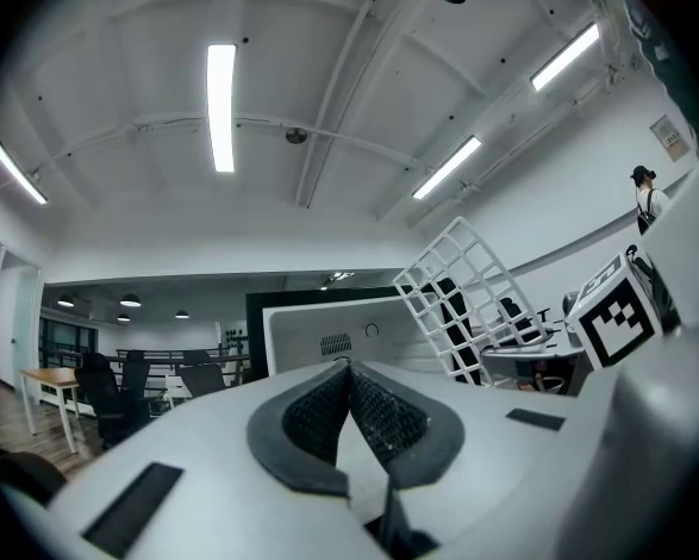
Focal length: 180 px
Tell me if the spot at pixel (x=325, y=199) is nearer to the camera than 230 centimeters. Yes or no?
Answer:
No.
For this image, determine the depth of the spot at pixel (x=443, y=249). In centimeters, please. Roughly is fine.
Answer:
363
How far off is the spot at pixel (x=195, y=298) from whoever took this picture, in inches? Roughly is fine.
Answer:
120
